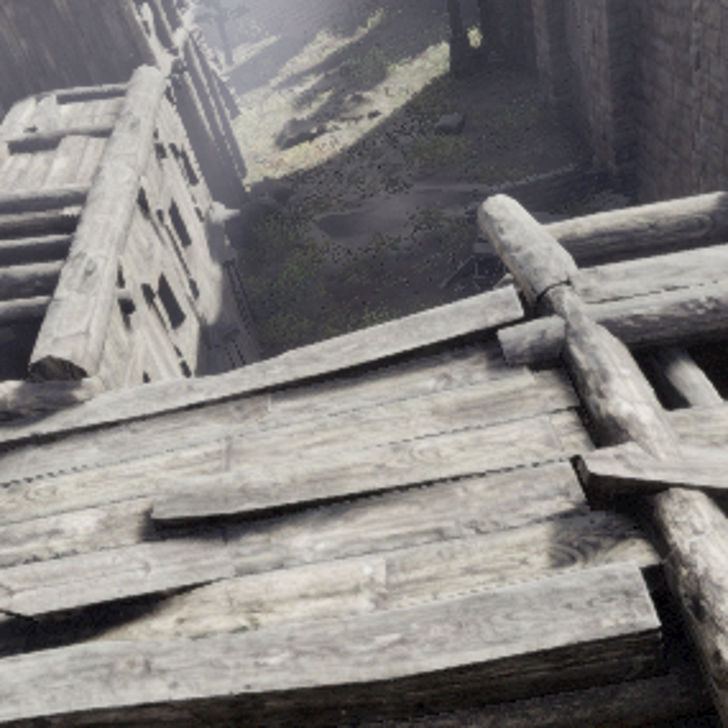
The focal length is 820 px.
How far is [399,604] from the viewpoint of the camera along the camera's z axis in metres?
4.37

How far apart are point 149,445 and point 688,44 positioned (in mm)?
11871

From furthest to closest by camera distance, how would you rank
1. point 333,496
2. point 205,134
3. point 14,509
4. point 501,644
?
point 205,134
point 14,509
point 333,496
point 501,644

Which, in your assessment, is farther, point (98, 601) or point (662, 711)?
point (98, 601)

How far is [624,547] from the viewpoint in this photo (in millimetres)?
4369

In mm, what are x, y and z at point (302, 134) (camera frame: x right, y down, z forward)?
(-2012, -6946, 24855)

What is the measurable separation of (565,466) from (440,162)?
18049 millimetres

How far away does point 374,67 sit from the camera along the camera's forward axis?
1103 inches

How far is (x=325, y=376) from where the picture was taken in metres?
5.95

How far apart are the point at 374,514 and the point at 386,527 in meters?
0.13

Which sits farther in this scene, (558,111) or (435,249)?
(558,111)

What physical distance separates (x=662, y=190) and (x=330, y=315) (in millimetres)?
6648

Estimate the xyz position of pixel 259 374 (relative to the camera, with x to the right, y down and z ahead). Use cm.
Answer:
(-82, 8, 611)

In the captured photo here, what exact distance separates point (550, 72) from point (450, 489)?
59.6 feet

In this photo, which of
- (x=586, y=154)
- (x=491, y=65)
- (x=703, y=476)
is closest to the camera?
(x=703, y=476)

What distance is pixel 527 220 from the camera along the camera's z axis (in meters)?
7.34

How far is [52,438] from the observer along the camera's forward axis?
6.13m

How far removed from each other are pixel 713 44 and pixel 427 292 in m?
6.66

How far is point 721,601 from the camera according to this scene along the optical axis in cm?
393

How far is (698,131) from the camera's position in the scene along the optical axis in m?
13.4

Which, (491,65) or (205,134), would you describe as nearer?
(205,134)

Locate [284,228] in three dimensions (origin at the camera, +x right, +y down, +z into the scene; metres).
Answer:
(-2.04, -3.28, 19.83)

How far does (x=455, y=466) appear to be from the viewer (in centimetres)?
503
